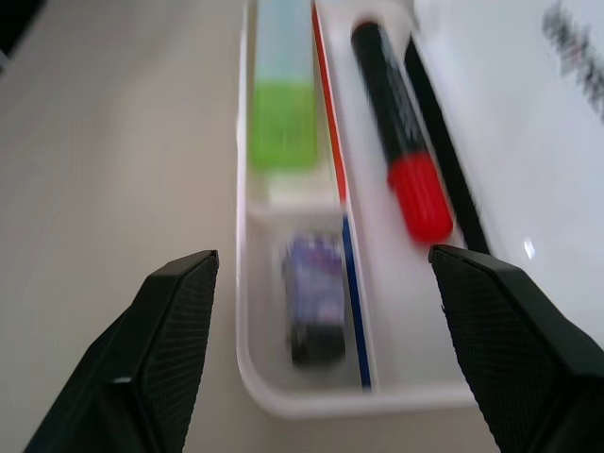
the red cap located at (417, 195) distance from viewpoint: 14 centimetres
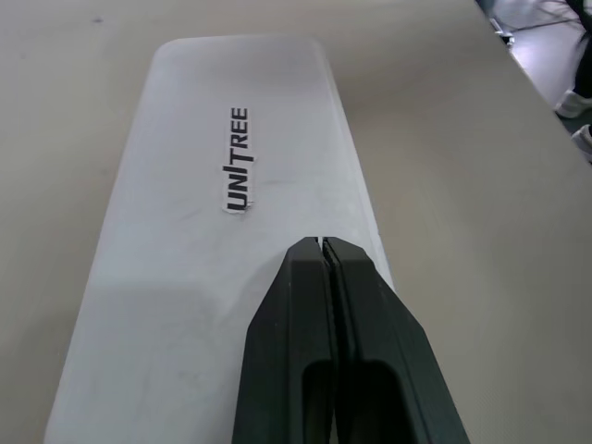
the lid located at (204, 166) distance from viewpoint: 12 centimetres
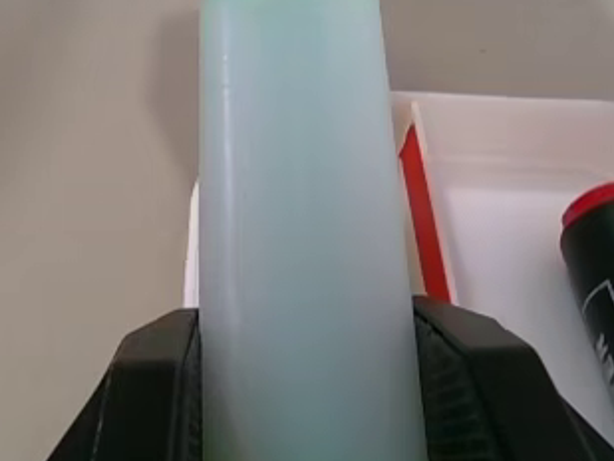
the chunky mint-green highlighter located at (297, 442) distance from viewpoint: 8 centimetres
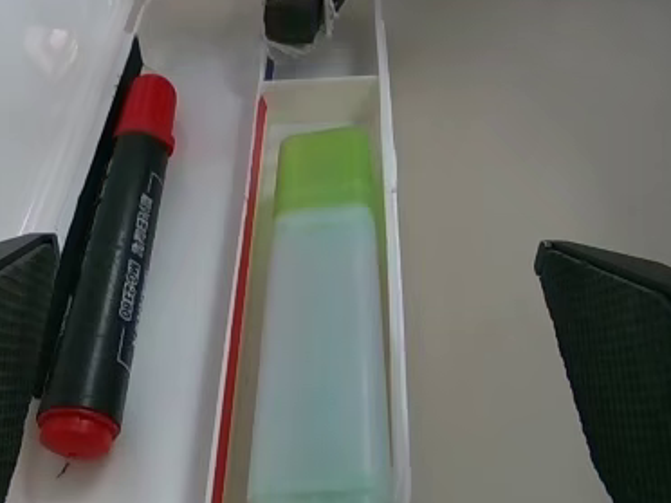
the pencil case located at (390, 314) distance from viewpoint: 17 centimetres
